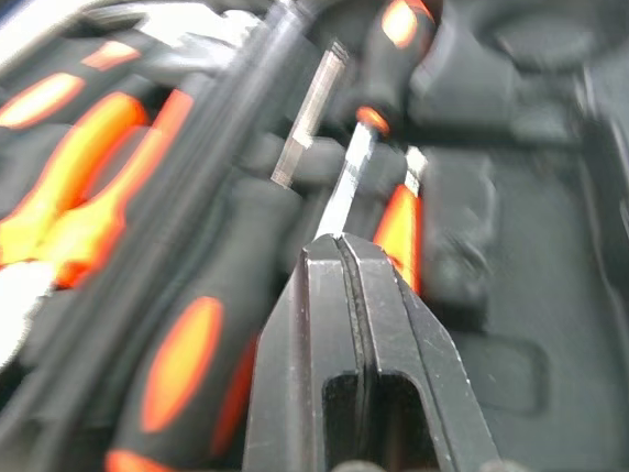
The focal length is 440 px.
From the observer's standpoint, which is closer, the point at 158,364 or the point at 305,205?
the point at 158,364

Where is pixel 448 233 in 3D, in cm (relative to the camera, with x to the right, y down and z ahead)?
(3.5, -0.1, 11.6)

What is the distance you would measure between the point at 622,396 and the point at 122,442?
11.2cm

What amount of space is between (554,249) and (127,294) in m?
0.12

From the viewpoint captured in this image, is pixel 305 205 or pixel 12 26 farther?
pixel 12 26

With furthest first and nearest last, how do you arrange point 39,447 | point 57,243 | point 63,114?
point 63,114
point 57,243
point 39,447

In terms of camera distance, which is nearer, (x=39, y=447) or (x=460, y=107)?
(x=39, y=447)

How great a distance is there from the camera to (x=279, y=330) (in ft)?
0.22

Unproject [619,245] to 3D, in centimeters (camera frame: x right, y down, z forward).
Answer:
(8.0, 0.3, 11.5)

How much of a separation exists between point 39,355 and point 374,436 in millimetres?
90

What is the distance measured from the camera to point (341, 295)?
6.9 centimetres

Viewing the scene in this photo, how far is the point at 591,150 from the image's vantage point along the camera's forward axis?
0.14 m

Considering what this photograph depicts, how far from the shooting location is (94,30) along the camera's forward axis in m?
0.23

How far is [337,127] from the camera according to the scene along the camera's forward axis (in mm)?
162

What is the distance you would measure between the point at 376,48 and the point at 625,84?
87 mm

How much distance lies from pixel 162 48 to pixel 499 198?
0.16 m

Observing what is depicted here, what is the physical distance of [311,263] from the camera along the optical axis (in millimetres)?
76

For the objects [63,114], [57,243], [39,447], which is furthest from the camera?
[63,114]

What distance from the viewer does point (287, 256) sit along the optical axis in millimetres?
124

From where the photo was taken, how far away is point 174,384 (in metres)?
0.10

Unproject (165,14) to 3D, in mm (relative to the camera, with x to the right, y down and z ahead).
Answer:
(-77, -115, 219)

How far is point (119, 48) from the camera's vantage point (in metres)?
0.20

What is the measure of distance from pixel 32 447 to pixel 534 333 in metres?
0.12
